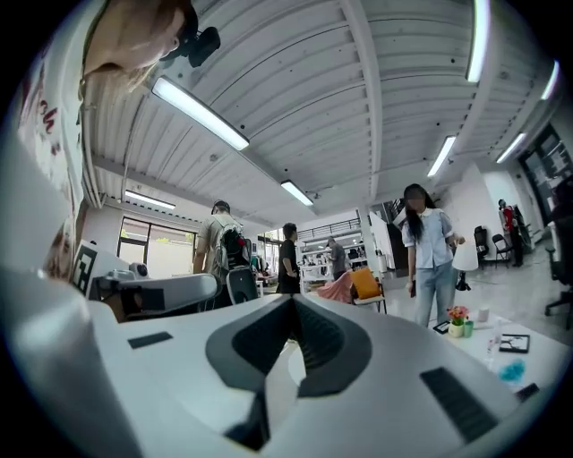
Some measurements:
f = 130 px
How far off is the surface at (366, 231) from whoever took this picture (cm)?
366 centimetres.

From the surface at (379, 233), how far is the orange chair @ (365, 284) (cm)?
530 centimetres.

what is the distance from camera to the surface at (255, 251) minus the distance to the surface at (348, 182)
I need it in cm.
311 centimetres.

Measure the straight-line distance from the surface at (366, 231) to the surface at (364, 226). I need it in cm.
15 centimetres.

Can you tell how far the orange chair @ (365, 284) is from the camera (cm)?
189 centimetres.

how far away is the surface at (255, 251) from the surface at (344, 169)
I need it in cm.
497 centimetres.

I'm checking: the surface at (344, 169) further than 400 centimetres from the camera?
No.

